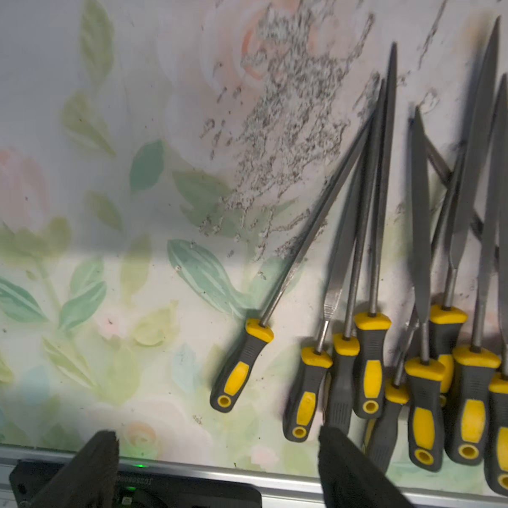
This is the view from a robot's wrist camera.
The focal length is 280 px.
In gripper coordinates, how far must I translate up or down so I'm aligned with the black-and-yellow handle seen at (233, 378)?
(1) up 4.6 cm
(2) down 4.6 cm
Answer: (2) down 4.6 cm
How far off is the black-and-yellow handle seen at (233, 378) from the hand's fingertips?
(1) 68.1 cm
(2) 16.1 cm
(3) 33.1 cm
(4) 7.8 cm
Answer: (4) 7.8 cm
